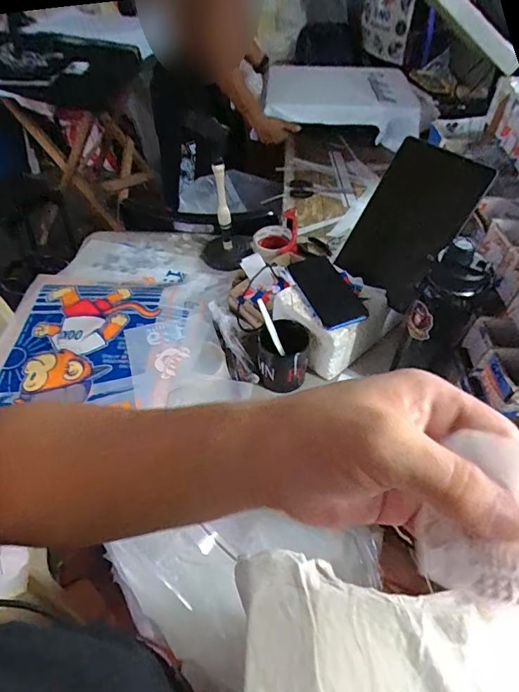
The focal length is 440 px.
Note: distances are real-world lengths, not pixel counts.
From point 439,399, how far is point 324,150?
135.9cm

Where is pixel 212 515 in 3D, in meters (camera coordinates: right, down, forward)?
(-0.026, 0.093, 0.242)

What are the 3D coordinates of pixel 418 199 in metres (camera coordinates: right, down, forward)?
(0.264, -0.244, 0.737)

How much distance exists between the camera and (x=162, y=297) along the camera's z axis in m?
0.881

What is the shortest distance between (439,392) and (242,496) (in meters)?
0.106

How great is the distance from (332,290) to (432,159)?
260 millimetres

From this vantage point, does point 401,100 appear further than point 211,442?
Yes

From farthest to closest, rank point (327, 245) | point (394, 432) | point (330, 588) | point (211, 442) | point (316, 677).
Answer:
point (327, 245) → point (330, 588) → point (316, 677) → point (211, 442) → point (394, 432)

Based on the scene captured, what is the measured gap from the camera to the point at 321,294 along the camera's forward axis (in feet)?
2.535

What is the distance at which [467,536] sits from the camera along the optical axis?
17.5 cm

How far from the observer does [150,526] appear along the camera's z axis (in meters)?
0.258

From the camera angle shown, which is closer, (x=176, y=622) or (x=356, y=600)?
(x=356, y=600)

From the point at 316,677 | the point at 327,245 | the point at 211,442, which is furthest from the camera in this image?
the point at 327,245

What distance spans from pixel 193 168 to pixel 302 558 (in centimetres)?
141.3

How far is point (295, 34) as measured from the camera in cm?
195.4

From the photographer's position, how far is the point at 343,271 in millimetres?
771

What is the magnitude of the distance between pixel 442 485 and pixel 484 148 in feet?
2.810

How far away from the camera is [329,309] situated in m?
0.753

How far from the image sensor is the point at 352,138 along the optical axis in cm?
140.9

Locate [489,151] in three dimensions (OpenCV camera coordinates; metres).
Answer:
(0.424, -0.359, 0.817)

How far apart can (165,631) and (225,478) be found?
668 mm

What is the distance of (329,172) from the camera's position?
4.233 ft

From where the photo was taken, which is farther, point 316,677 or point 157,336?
point 157,336
